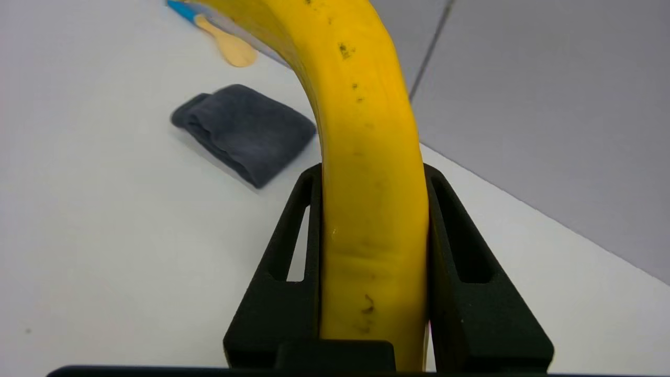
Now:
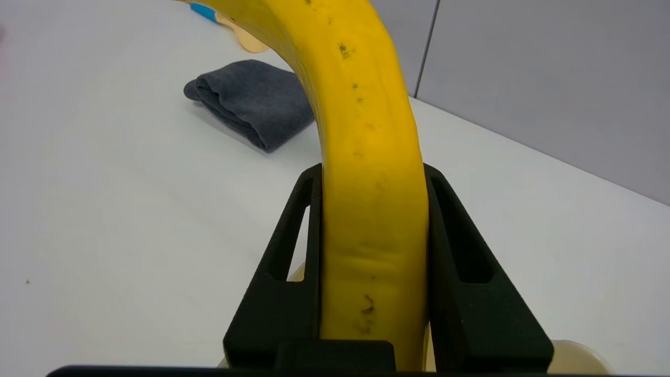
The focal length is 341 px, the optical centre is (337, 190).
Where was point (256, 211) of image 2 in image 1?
[249, 252]
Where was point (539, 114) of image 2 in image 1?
[508, 161]
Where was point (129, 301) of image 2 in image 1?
[134, 347]
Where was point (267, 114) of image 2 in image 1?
[258, 154]
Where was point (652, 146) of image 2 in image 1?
[596, 201]
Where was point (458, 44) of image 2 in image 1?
[441, 91]
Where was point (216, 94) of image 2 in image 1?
[207, 132]
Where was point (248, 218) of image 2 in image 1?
[242, 259]
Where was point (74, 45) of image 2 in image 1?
[41, 47]
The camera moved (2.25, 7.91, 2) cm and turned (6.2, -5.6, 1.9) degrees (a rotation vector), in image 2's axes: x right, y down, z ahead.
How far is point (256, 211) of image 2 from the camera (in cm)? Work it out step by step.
Same point in image 1: (249, 252)
Lens distortion: small
Without the rotation = (249, 252) rotated by (-6.2, 5.6, -1.9) degrees = (285, 292)
Shift in y = 292 − 211 = 81 px
Pixels from centre = 292 − 190 = 102 px
Depth = (focal length × move down − pixels from centre × move ahead) / shift = (341 × 7.91 − 102 × 2) / 81 = (2697.31 − 204) / 81 = 2493.31 / 81 = 30.8 cm
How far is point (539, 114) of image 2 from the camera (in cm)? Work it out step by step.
Same point in image 1: (508, 161)
Lens distortion: small
Without the rotation = (508, 161) rotated by (-6.2, 5.6, -1.9) degrees = (551, 191)
Shift in y = 191 − 114 = 77 px
Pixels from centre = 191 − 190 = 1 px
Depth = (focal length × move down − pixels from centre × move ahead) / shift = (341 × 7.91 − 1 × 2) / 77 = (2697.31 − 2) / 77 = 2695.31 / 77 = 35.0 cm
